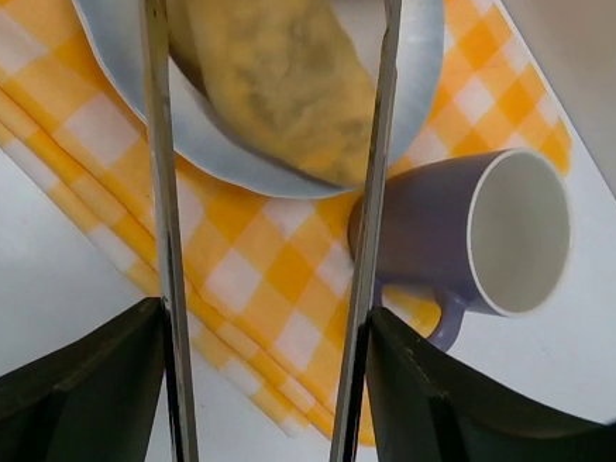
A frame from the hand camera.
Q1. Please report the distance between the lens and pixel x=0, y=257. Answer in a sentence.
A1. As far as I can tell, pixel x=0, y=257 is 0.233 meters from the camera.

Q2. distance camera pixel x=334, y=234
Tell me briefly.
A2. The range from the camera to pixel x=334, y=234 is 0.325 meters.

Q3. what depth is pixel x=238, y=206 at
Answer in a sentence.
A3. Relative to the camera, pixel x=238, y=206 sits at a depth of 0.283 meters.

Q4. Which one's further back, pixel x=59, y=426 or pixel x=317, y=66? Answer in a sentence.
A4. From the camera's viewpoint, the farther of pixel x=59, y=426 and pixel x=317, y=66 is pixel x=317, y=66.

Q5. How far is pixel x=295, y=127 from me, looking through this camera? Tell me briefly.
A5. Looking through the camera, pixel x=295, y=127 is about 0.242 meters away.

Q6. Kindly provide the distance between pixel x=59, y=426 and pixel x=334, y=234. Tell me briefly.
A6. Going straight from pixel x=59, y=426 to pixel x=334, y=234 covers 0.253 meters.

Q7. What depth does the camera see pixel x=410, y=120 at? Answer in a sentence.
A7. The distance between the camera and pixel x=410, y=120 comes out to 0.309 meters.

